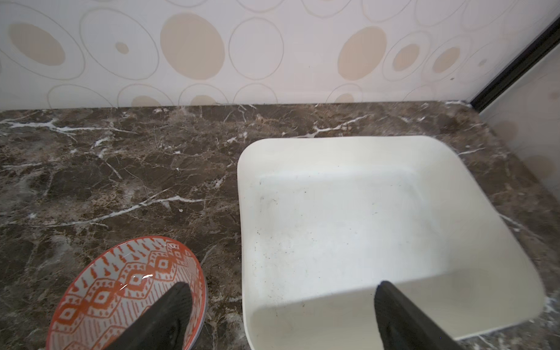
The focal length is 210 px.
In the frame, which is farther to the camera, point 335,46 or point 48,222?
point 335,46

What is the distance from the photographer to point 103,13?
0.304 m

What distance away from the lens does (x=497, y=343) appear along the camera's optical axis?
27.3 cm

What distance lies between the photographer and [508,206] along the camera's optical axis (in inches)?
15.75

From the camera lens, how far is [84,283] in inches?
7.35

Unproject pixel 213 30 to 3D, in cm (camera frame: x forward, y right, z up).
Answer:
(34.9, -11.2, 22.7)

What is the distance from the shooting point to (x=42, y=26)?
0.988 feet

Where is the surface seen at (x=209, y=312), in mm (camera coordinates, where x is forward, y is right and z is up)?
(250, -86, -157)

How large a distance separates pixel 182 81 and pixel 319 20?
0.276 metres

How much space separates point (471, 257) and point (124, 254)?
0.473 meters

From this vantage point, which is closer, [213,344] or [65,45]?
[213,344]

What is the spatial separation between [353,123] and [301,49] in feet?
0.604

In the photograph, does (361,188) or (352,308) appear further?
(361,188)

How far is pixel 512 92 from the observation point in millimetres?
539

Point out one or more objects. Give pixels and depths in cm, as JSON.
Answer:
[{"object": "orange-patterned bowl", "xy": [117, 290], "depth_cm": 21.2}]

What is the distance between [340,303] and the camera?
270 mm

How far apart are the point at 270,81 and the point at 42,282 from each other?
1.478 feet

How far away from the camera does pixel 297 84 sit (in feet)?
1.510
